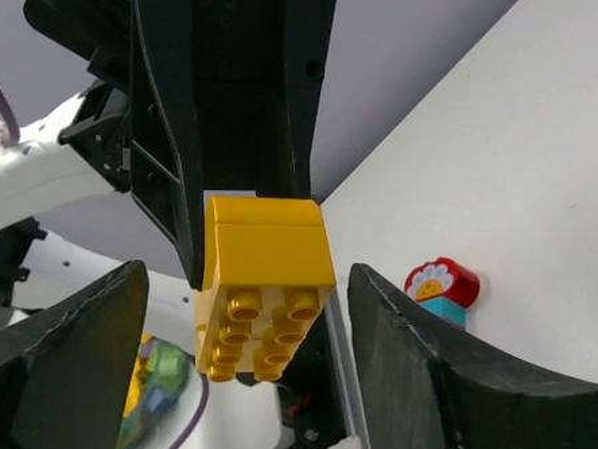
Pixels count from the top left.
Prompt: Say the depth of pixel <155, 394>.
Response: About 86.0cm.

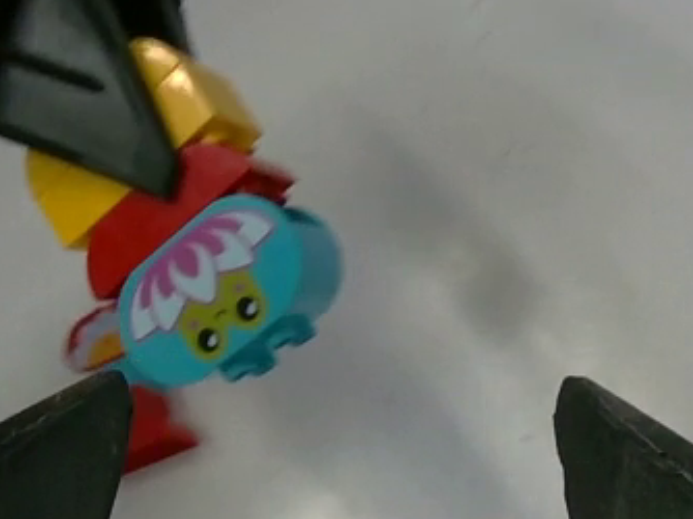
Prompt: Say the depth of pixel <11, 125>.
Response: About 25.0cm.

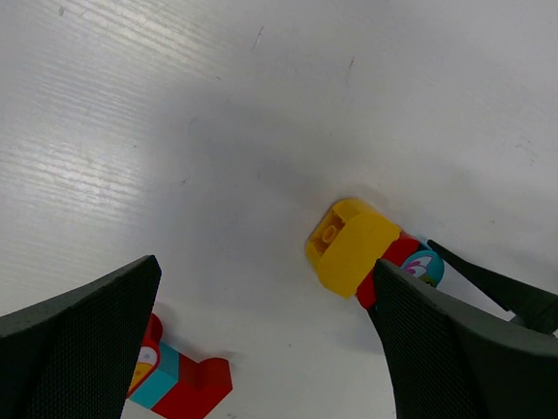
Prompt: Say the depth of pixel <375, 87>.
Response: About 26.3cm.

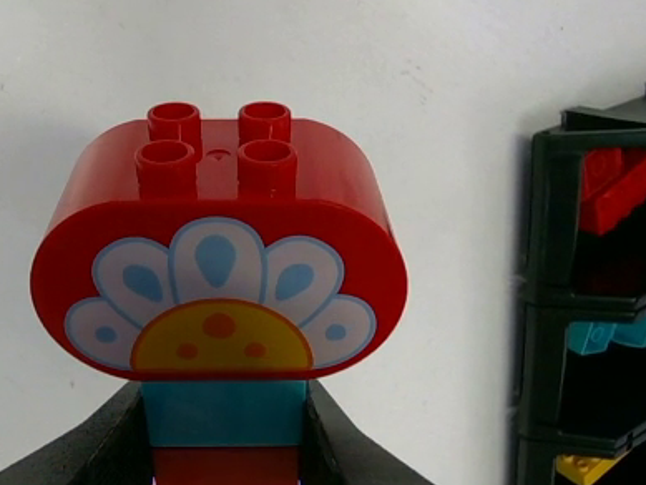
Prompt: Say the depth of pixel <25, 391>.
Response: About 30.7cm.

